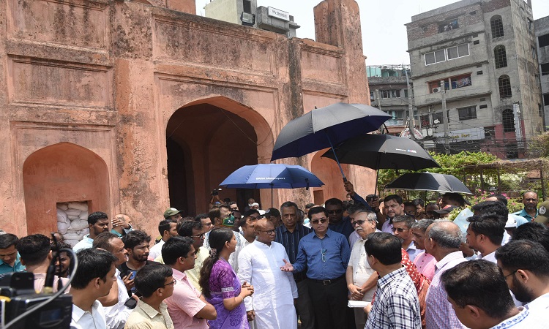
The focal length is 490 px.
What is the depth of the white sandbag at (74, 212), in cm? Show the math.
Endpoints: (64, 211), (81, 212)
Actual size ~ 33.8 cm
Size in pixels = sqrt((81 - 64)**2 + (212 - 211)**2) = 17 px
Depth = focal length * actual size / size in pixels = 490 * 33.8 / 17 = 974.2 cm
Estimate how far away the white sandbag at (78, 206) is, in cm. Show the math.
Endpoints: (67, 205), (88, 206)
Actual size ~ 40.9 cm
Size in pixels = sqrt((88 - 67)**2 + (206 - 205)**2) = 21 px
Depth = focal length * actual size / size in pixels = 490 * 40.9 / 21 = 954.3 cm
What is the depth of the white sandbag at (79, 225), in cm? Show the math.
Endpoints: (70, 225), (87, 225)
Actual size ~ 35.5 cm
Size in pixels = 87 - 70 = 17 px
Depth = focal length * actual size / size in pixels = 490 * 35.5 / 17 = 1023.2 cm
